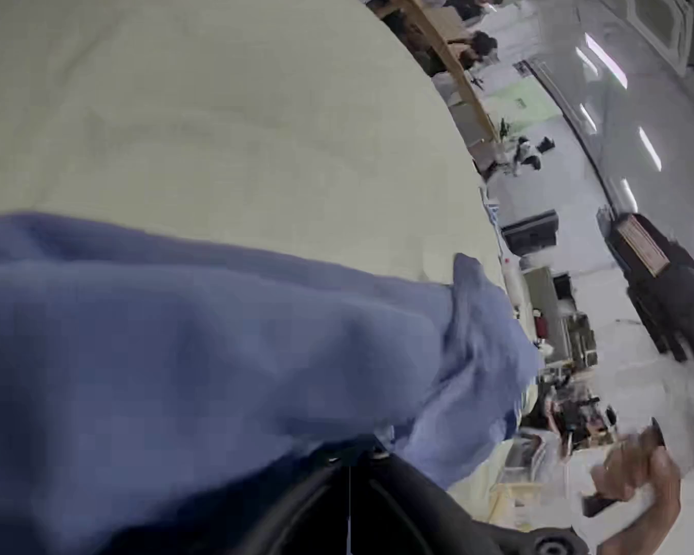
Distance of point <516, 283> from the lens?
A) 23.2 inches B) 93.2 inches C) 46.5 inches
A
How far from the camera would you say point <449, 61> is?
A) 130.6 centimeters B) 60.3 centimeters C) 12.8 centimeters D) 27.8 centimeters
A
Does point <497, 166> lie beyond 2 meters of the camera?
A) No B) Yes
B
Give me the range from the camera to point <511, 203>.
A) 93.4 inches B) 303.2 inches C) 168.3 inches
C
